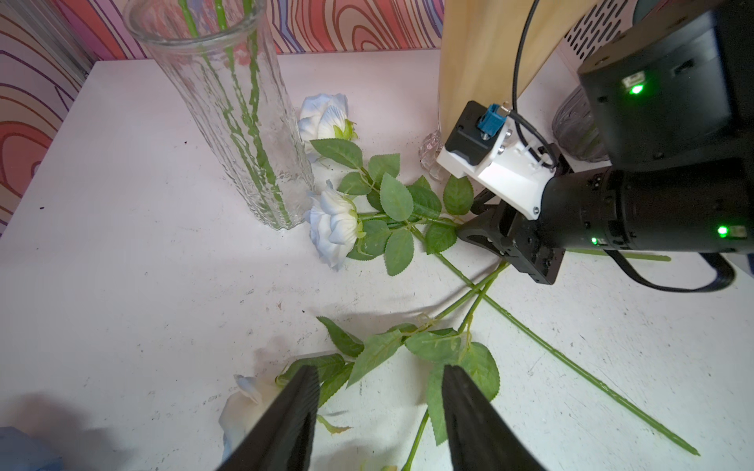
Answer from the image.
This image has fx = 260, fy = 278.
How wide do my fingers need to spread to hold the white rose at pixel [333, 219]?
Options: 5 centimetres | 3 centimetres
5 centimetres
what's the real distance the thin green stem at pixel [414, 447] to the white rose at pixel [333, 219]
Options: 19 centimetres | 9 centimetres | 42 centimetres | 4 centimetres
19 centimetres
